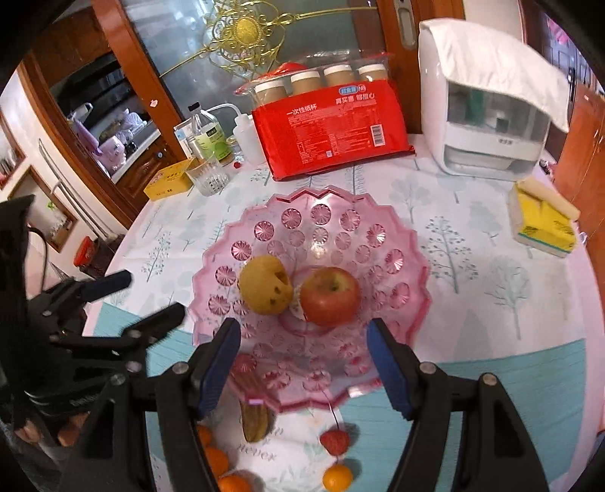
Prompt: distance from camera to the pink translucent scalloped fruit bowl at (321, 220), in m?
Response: Roughly 0.317 m.

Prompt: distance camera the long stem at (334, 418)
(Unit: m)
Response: Roughly 0.210 m.

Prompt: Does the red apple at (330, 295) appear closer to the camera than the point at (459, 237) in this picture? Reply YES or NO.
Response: YES

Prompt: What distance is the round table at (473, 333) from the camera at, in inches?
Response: 8.4 in, roughly.

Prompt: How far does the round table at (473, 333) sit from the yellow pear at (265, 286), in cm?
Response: The distance is about 25.7 cm.

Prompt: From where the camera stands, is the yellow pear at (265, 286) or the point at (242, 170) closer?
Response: The yellow pear at (265, 286), I think.

